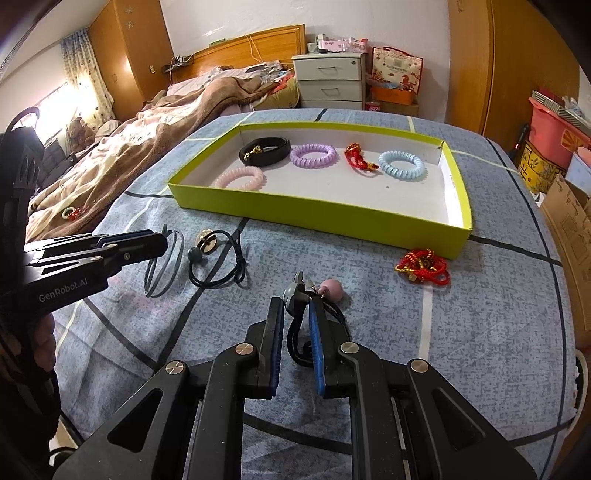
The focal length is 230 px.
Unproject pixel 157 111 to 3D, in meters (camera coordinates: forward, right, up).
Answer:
(1.125, -0.920, 0.923)

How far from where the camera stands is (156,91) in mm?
1516

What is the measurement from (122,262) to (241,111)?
35.48 inches

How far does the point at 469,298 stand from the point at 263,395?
143 millimetres

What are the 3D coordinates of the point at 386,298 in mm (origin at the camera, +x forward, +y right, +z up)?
(133, 58, -32)

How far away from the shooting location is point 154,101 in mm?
1469

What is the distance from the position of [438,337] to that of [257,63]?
1967mm

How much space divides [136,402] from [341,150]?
0.926ft

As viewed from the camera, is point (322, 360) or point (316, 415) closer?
point (322, 360)

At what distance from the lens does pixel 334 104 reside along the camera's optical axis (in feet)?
3.743

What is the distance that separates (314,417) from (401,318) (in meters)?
0.077

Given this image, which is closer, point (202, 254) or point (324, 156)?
point (202, 254)

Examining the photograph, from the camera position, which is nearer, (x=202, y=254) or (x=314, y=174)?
(x=202, y=254)

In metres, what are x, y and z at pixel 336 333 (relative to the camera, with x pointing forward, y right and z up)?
(0.085, 0.017, -0.034)

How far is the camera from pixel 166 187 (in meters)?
0.268

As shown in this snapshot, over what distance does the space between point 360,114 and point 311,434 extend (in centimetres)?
40.9

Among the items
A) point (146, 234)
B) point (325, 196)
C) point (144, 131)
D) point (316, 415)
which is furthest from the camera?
point (144, 131)

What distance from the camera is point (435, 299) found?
0.126 m

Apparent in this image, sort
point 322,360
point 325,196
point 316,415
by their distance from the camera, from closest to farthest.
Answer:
point 322,360
point 316,415
point 325,196

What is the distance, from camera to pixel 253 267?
0.161m

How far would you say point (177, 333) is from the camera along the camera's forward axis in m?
0.133

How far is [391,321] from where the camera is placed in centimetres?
12.3

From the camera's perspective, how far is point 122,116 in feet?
5.263
